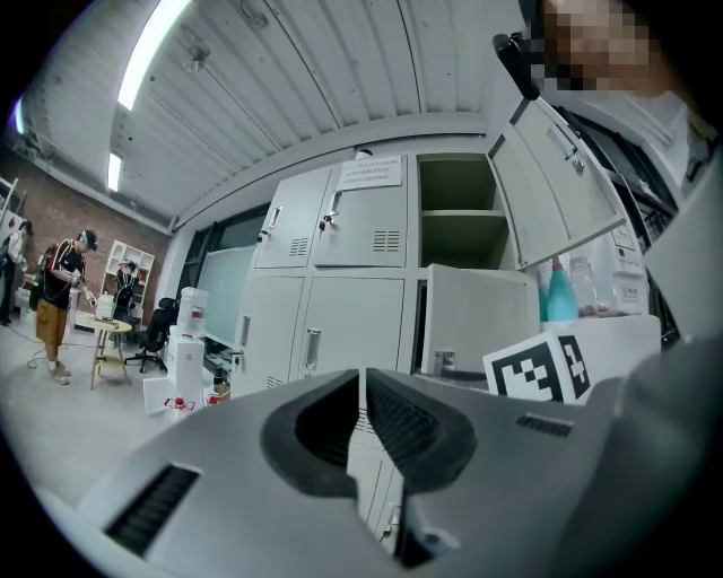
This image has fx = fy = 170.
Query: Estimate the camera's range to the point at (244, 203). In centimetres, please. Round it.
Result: 194
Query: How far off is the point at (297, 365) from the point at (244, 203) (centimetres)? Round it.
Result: 251
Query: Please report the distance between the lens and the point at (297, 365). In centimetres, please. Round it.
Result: 43
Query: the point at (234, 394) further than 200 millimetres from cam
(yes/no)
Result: yes
